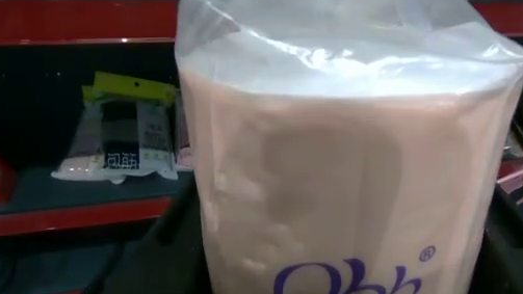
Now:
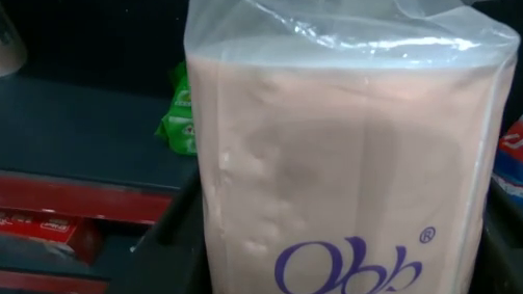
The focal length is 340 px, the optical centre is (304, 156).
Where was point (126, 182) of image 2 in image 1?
out of view
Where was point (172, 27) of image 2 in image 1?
out of view
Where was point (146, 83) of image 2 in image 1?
out of view
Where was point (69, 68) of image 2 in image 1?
out of view
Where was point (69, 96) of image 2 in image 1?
out of view
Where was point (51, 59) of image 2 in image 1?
out of view
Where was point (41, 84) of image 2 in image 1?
out of view
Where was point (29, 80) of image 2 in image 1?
out of view
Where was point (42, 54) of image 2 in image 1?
out of view
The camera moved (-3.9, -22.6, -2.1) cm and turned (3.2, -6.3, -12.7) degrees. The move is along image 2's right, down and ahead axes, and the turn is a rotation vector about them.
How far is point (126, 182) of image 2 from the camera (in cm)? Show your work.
In image 1: out of view, so can't triangulate
Estimated depth ≈ 37.5 cm
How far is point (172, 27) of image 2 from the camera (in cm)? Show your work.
In image 1: out of view, so can't triangulate
Estimated depth ≈ 38.6 cm
